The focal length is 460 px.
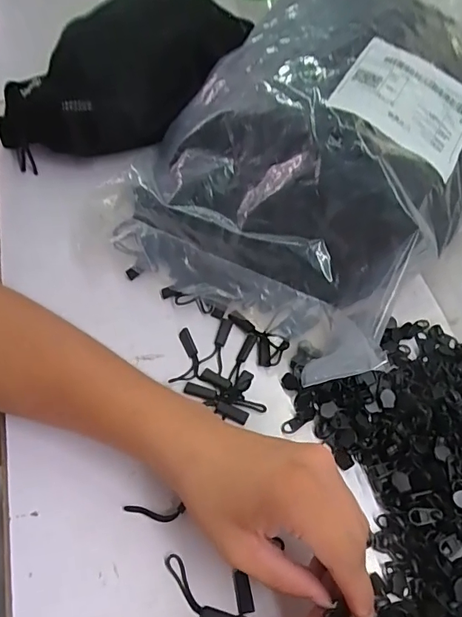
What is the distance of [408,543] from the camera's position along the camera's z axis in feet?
0.870

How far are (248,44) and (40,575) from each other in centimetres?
44.8

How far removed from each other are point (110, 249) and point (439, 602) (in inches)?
13.57

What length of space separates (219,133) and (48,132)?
0.604ft

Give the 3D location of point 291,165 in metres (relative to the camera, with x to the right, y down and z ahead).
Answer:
(0.041, -0.095, 0.337)

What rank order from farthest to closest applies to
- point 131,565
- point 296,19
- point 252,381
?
point 296,19 → point 252,381 → point 131,565

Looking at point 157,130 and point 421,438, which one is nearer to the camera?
point 421,438

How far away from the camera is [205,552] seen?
26.6 cm

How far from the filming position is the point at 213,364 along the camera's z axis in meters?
0.348

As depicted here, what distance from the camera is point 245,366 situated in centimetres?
34.6

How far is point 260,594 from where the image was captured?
251 mm

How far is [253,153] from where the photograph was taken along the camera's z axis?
14.32 inches

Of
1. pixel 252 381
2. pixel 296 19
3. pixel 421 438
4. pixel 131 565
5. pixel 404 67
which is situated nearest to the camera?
pixel 131 565

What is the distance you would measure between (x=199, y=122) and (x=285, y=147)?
0.300 ft

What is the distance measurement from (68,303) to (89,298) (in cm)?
1.9

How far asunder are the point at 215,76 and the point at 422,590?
0.421 m

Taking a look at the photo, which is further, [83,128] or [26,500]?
[83,128]

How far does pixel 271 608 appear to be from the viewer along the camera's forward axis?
247 millimetres

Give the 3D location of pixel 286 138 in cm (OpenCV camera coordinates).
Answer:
(3.8, -11.5, 34.4)

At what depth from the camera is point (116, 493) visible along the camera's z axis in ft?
0.949

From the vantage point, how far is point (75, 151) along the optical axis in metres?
0.480

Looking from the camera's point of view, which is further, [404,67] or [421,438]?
[404,67]

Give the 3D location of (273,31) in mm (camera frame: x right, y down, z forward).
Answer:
(36, -231, 434)
